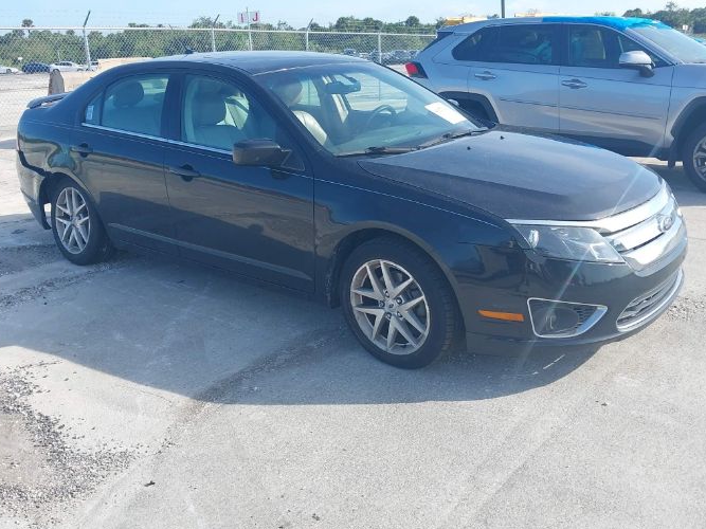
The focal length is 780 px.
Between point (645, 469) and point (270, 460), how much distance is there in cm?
157

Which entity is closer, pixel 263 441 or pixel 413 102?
pixel 263 441

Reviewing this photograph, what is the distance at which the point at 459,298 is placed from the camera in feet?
12.7

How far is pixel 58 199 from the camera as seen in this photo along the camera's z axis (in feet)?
19.9

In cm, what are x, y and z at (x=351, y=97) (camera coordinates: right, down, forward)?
(-1, -108, 502)

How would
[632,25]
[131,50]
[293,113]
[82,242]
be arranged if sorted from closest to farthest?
[293,113]
[82,242]
[632,25]
[131,50]

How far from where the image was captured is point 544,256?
12.2ft

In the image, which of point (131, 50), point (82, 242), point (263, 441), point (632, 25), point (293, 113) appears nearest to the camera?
point (263, 441)

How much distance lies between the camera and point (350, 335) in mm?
4647

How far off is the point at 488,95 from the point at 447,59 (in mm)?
710

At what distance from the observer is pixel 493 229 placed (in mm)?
3762

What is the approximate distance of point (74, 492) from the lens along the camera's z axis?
322 centimetres

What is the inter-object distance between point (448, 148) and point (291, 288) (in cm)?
125

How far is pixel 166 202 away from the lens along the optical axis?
5125 millimetres

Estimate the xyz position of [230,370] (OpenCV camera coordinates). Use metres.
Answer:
(-0.67, 0.58, 4.24)

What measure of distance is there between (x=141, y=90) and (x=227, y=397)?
252 cm

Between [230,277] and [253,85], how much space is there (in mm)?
1228

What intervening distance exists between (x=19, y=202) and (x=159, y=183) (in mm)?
3802

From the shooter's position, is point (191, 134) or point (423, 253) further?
point (191, 134)

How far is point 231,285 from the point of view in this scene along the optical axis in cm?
552

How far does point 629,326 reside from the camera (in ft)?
13.0

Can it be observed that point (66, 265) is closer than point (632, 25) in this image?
Yes

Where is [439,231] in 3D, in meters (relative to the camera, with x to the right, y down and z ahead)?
(0.43, -0.17, 3.85)
